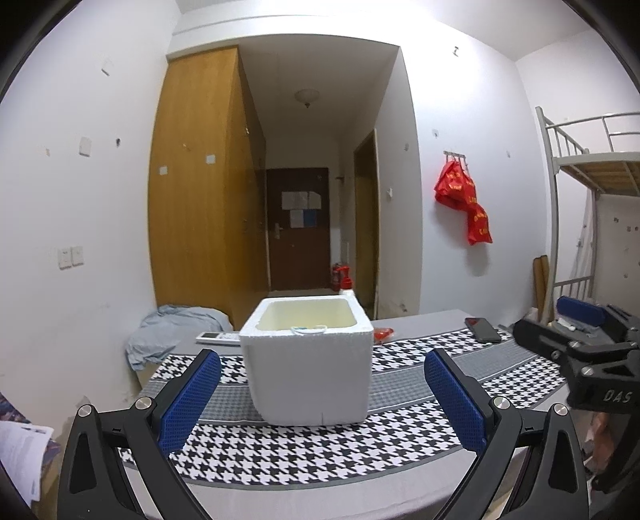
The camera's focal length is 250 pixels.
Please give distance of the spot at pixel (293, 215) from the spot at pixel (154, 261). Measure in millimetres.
about 2753 mm

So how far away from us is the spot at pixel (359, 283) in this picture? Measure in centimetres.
about 312.8 cm

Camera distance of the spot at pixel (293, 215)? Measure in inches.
about 154.2 in

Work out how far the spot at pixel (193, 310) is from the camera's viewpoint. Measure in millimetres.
about 1443 mm

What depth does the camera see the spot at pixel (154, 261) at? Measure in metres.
about 1.415 m

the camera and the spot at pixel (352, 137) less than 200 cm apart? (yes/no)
no

